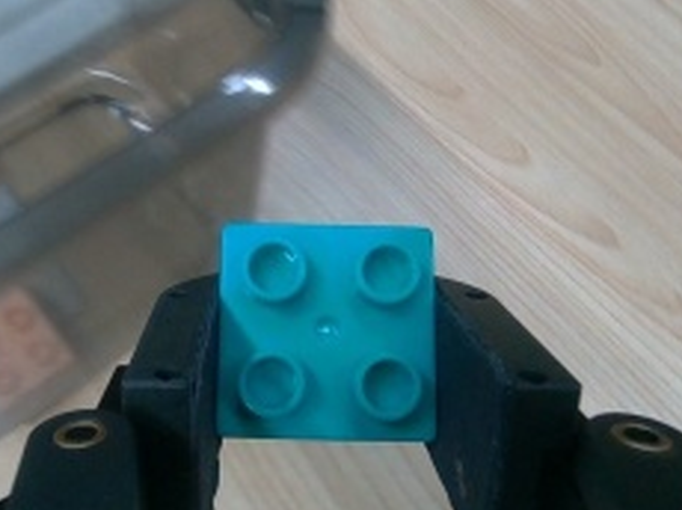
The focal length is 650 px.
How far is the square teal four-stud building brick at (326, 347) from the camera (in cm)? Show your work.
Real size ≈ 3.2 cm
Opposite edges: (326, 226), (326, 437)
Size in pixels = 437 − 226 = 211 px
Depth = focal length × real size / size in pixels = 650 × 3.2 / 211 = 9.9 cm
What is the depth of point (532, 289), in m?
0.25
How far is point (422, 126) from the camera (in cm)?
28.2
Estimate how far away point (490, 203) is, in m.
0.27
